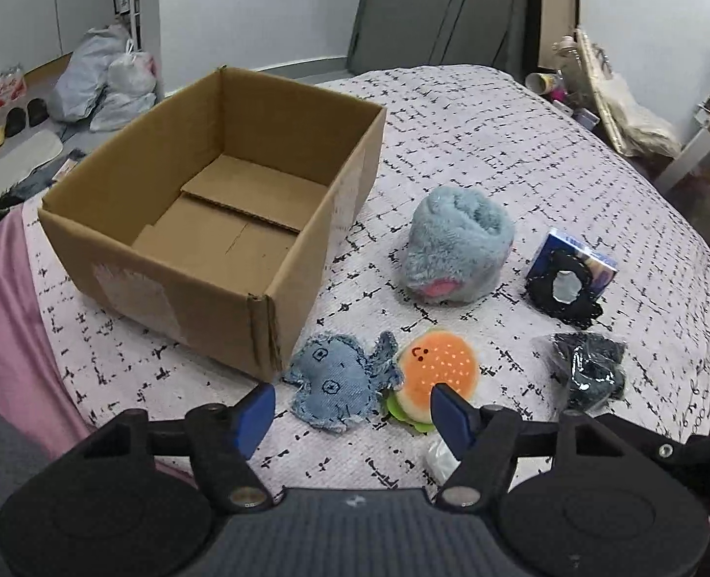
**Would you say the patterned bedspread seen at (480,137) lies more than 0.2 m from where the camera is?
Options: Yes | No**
Yes

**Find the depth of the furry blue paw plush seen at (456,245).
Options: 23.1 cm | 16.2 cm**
23.1 cm

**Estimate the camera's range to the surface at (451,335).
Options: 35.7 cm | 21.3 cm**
21.3 cm

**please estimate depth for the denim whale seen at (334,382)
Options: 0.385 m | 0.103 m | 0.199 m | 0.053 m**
0.199 m

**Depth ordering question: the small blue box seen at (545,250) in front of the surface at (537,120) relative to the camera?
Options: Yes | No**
Yes

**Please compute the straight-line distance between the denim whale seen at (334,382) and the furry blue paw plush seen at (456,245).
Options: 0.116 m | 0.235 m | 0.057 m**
0.116 m

